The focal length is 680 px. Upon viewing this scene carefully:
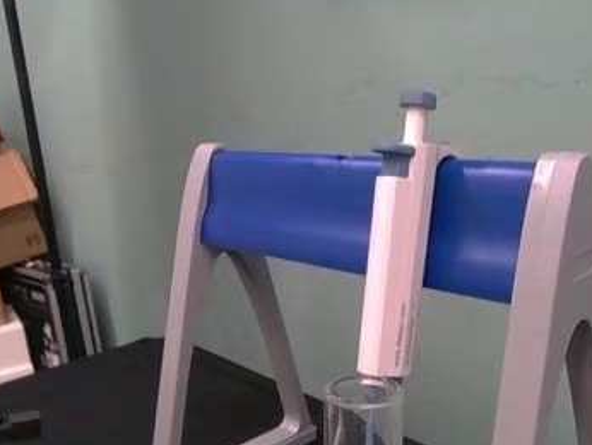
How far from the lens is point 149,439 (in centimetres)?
63.5

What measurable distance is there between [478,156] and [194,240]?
17.07 inches

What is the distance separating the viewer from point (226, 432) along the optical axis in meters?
0.640

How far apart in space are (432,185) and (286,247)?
0.123 meters

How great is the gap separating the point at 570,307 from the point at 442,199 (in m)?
0.085

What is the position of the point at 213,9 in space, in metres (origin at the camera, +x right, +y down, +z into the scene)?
(-0.137, -0.354, 1.154)

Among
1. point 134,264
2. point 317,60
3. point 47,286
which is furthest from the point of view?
point 47,286

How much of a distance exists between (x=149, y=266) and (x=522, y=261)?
4.295ft

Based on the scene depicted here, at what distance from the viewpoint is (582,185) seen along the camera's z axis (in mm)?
301

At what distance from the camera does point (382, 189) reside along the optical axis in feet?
1.106

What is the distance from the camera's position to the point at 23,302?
1846 millimetres

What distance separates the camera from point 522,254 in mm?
305

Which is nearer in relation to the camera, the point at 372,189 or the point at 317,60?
the point at 372,189

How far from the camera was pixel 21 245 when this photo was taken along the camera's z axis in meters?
1.858

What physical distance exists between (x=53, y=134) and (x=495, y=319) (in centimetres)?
135.2

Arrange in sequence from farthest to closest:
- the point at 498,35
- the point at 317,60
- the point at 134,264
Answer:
the point at 134,264 → the point at 317,60 → the point at 498,35

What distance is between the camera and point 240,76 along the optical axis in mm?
1133

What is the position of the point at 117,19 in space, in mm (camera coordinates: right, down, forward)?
(-364, -412, 1416)

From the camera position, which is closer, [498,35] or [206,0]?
[498,35]

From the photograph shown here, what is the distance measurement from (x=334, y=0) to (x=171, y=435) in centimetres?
65.3

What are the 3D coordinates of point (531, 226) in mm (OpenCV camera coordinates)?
(107, 2, 304)

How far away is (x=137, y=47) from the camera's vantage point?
4.500ft

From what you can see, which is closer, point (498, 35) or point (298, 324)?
point (498, 35)
